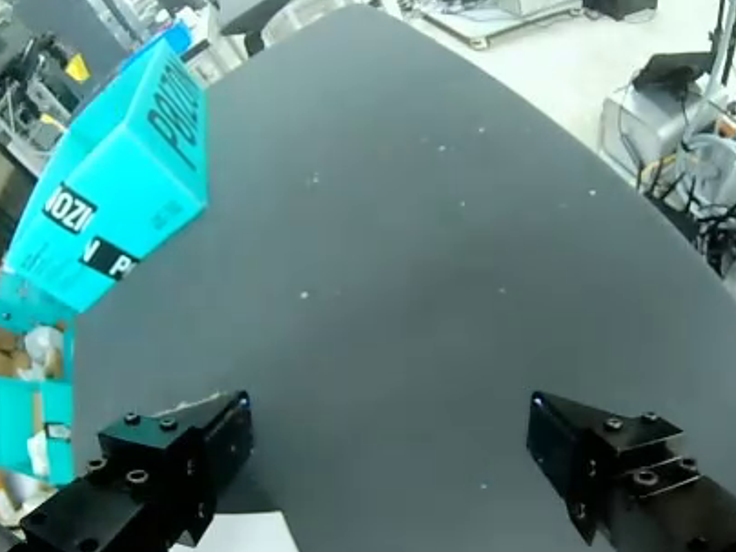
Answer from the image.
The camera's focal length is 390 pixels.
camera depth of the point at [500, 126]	33.3 centimeters.
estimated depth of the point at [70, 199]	34.7 centimeters.
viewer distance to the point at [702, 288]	19.4 centimeters.
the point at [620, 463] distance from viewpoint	5.9 centimeters.
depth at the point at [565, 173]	28.2 centimeters.
